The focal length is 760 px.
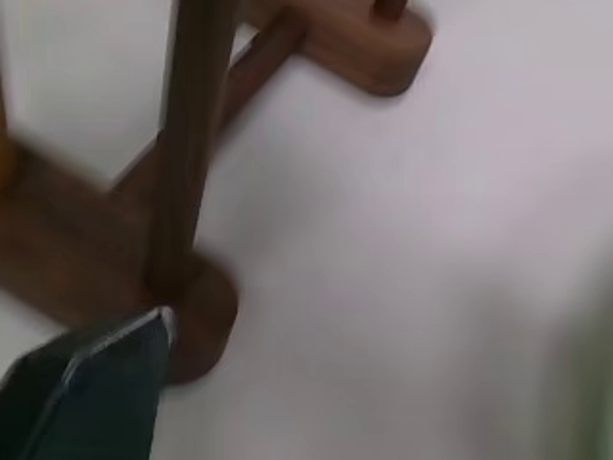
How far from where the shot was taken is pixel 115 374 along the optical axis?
0.271ft

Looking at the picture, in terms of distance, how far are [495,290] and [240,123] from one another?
0.082 metres

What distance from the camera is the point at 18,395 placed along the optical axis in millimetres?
71

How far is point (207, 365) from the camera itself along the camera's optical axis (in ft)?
0.535

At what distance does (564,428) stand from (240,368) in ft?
0.255

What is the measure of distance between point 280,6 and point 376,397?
4.72 inches

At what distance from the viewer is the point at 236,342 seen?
17.0cm

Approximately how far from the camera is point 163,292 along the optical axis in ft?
0.527

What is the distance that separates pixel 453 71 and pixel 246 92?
7.4 centimetres

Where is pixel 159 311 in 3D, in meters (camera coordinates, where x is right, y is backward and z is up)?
(-0.019, -0.100, -0.011)

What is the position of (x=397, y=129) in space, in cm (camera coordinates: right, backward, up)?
(2.7, -22.4, 2.9)

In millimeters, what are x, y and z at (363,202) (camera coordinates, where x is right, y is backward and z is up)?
(15, -204, 7)

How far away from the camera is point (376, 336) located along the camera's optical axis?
0.179m

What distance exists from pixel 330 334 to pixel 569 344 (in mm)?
63

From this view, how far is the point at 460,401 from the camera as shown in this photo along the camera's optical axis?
6.83 inches

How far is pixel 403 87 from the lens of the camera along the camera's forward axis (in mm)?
230

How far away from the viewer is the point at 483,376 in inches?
7.02
